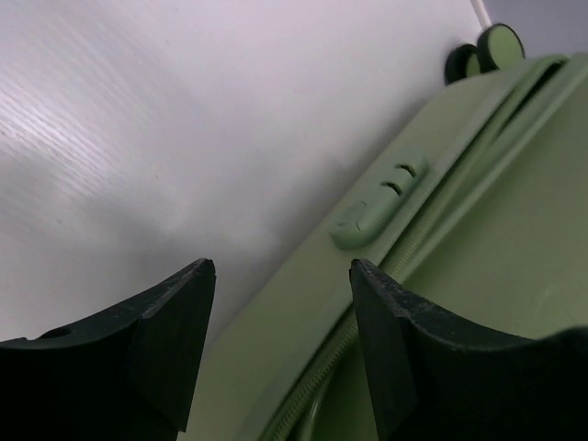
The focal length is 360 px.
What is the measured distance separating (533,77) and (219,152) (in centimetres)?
20.7

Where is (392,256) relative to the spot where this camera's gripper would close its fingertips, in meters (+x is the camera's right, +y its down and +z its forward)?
(0.060, 0.001, 0.053)

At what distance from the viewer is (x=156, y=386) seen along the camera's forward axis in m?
0.091

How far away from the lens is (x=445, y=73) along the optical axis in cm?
36.1

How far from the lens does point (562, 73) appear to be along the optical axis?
0.230 meters

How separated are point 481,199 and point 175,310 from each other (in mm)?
190

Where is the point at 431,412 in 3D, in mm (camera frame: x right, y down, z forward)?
(25, 35, 67)

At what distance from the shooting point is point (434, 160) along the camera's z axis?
0.765 ft

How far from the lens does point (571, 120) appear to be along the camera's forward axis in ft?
0.719

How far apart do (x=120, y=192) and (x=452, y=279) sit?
0.194m

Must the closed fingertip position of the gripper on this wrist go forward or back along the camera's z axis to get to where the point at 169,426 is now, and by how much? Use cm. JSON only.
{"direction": "back", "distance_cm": 5.0}

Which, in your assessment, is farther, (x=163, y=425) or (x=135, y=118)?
(x=135, y=118)

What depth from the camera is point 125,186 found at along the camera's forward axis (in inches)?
7.85

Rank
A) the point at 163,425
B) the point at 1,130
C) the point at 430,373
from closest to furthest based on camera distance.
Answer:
the point at 430,373 → the point at 163,425 → the point at 1,130

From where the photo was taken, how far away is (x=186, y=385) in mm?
114

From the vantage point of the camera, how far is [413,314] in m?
0.086

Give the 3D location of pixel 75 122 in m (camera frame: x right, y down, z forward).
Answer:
(-0.113, -0.053, 0.182)

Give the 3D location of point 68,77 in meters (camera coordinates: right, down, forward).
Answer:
(-0.115, -0.074, 0.178)

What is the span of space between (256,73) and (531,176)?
18.4 cm

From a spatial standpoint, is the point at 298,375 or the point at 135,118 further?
the point at 135,118

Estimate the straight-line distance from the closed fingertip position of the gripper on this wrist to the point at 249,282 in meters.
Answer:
0.110

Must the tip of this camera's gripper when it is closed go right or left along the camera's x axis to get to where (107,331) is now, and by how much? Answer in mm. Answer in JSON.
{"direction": "left", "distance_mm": 34}

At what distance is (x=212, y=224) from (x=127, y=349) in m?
0.160

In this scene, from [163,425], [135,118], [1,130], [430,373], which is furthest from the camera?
[135,118]

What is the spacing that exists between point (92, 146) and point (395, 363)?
0.182 meters

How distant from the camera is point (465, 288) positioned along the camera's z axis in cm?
20.2

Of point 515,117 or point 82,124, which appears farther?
point 515,117
